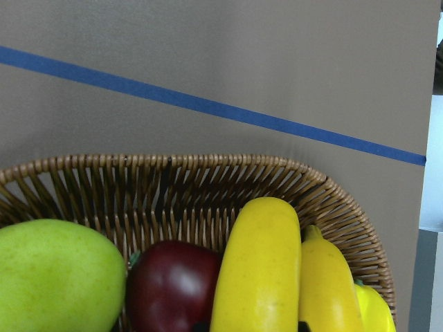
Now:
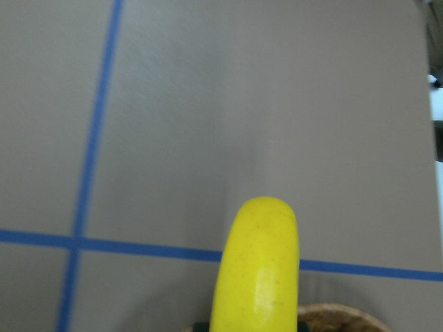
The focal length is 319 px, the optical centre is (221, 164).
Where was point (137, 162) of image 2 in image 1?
out of view
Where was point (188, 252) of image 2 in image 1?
[92, 77]
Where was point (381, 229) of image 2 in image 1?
[363, 92]
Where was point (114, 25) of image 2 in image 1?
out of view
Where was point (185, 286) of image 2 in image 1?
[85, 123]
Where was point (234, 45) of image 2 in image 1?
out of view
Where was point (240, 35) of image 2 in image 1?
out of view
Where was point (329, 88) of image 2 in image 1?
out of view
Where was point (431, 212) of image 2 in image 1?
[424, 82]
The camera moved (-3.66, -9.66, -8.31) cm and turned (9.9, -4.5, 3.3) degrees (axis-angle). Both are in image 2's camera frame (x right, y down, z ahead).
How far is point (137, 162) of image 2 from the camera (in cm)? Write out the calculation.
Match in image 1: out of view, so can't triangulate
Depth by eye ~ 30.2 cm
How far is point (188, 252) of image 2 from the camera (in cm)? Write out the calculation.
Match in image 1: (92, 77)
Lens distortion: small
Without the rotation = (92, 77) rotated by (-9.9, 4.5, -3.3) degrees = (121, 142)
Parallax in y = 142 - 252 = -110 px
Pixels from centre = 142 - 164 = -22 px
Depth = (focal length * move down - pixels from centre * move ahead) / parallax = (319 * (-9.66) - (-22) * (-8.31)) / (-110) = (-3081.54 - 182.82) / (-110) = -3264.36 / (-110) = 29.7 cm
